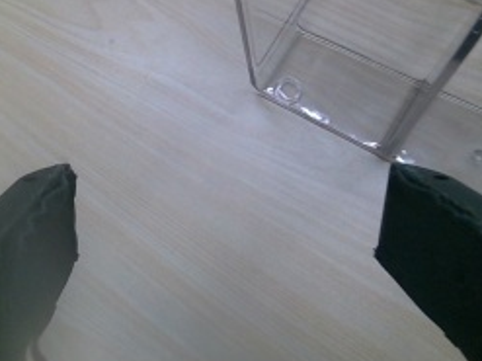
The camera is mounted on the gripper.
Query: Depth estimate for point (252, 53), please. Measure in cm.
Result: roughly 24.3 cm
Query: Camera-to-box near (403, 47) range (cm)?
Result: roughly 24.1 cm
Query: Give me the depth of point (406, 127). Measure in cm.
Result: roughly 23.2 cm
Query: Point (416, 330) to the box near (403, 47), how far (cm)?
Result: roughly 14.6 cm
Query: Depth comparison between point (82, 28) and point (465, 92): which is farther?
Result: point (82, 28)
